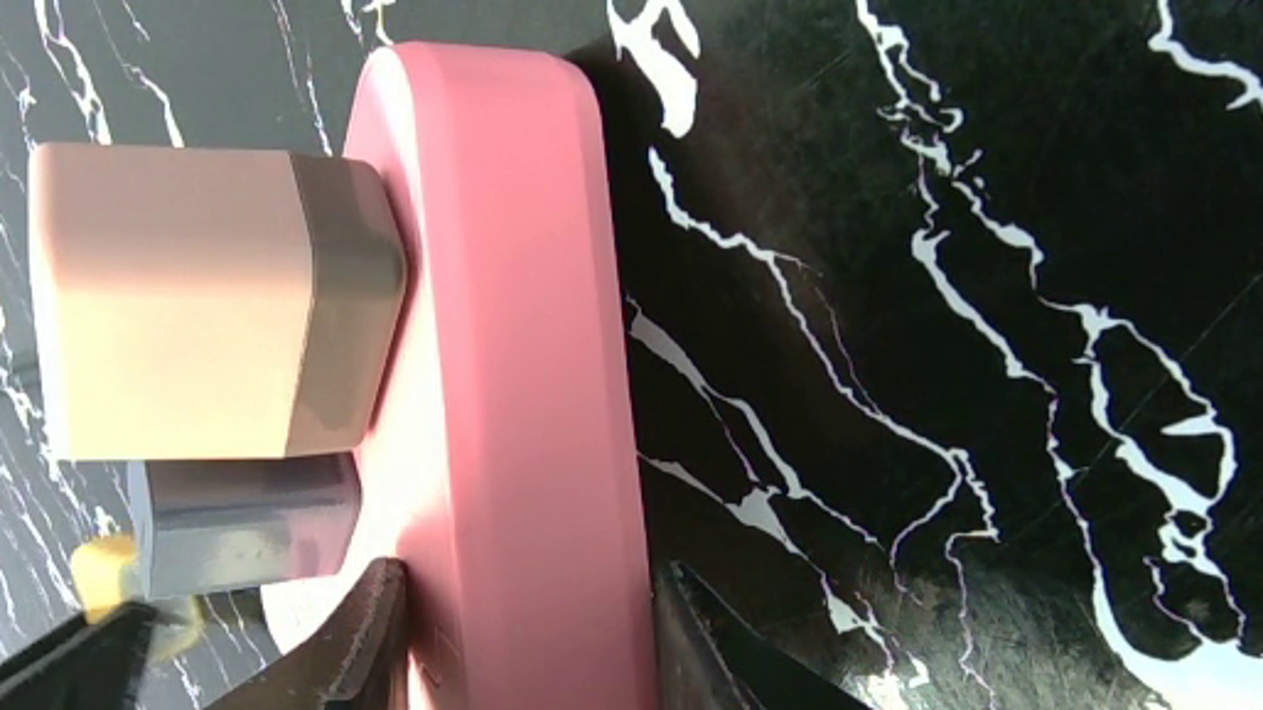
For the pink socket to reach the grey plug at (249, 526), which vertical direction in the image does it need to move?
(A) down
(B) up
(A)

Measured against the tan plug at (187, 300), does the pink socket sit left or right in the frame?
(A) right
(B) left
(A)

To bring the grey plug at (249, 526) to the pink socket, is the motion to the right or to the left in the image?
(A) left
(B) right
(B)

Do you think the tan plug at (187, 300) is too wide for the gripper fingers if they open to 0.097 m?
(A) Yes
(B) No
(B)

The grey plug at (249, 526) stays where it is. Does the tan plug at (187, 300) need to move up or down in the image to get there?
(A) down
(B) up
(A)

